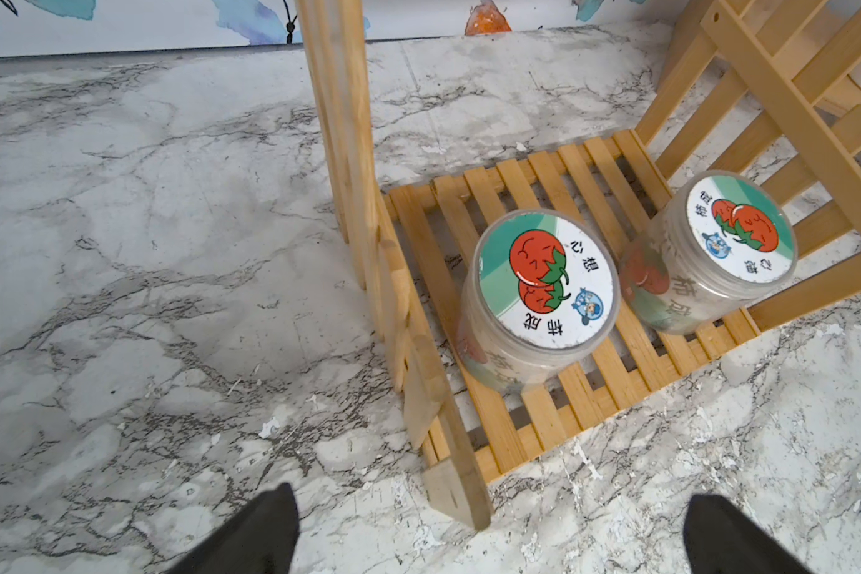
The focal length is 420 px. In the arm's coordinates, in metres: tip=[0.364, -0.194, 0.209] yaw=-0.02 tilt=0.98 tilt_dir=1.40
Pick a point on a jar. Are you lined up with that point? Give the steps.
Jar: pixel (710, 255)
Where the gripper would land if it went straight down: (469, 512)
Gap right in the picture ≈ 0.152 m
Gap up in the picture ≈ 0.126 m
Picture right, in the arm's axes = (cos(yaw), sin(yaw)) = (cos(-0.02), sin(-0.02)) = (1.000, -0.020)
Picture up, in the arm's axes = (-sin(yaw), cos(yaw)) = (0.020, 1.000)
Move = gap right × picture right + gap up × picture up = 0.152 × (1.000, -0.020) + 0.126 × (0.020, 1.000) = (0.155, 0.123) m
New position = tip + move = (0.364, -0.194) + (0.155, 0.123) = (0.519, -0.071) m
Length of the move = √(0.155² + 0.123²) = 0.198 m
Lined up (within 0.02 m)? 0.198 ≥ 0.02, so no
